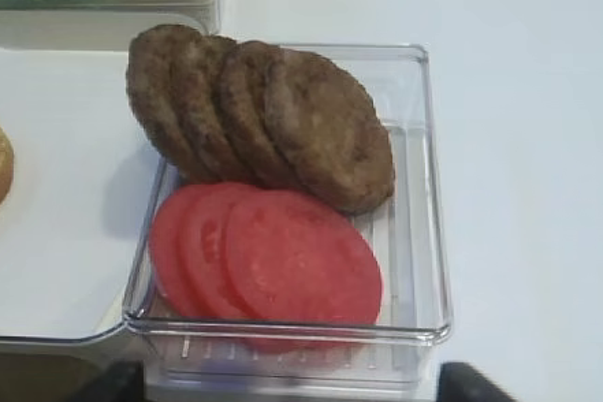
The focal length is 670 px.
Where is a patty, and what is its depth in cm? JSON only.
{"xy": [323, 123], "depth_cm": 33.9}
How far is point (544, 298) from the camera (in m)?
0.332
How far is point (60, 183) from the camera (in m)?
0.381
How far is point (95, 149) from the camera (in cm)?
39.8
